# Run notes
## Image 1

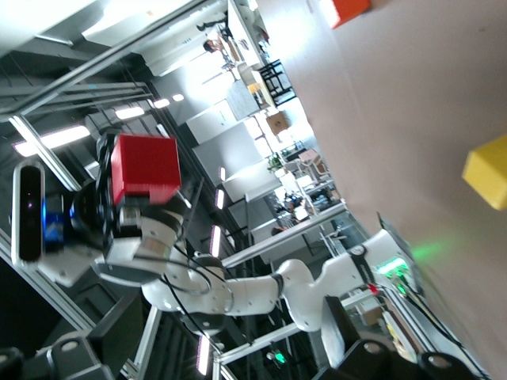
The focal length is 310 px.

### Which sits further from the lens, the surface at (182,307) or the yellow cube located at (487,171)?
The surface at (182,307)

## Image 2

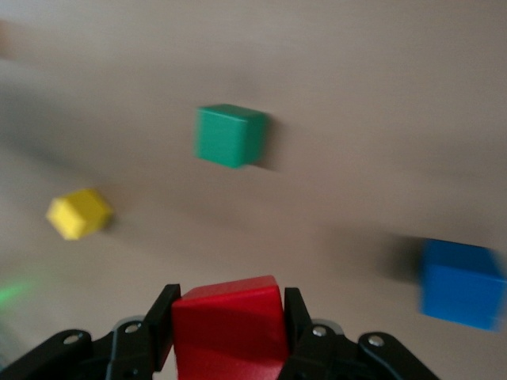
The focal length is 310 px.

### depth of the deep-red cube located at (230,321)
Approximately 13.7 cm

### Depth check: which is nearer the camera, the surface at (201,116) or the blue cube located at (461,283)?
The blue cube located at (461,283)

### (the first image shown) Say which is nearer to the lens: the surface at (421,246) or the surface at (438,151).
The surface at (438,151)

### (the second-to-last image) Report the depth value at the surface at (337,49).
Approximately 64.2 cm

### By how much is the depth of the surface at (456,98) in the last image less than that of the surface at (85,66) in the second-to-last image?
98.2 cm

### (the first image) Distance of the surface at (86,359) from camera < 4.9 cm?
No

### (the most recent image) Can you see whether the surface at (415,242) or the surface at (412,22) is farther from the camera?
The surface at (415,242)

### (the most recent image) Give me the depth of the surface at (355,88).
Approximately 26.3 cm

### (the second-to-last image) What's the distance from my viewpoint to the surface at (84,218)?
Approximately 33.6 cm

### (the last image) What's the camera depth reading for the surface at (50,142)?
Approximately 46.4 cm

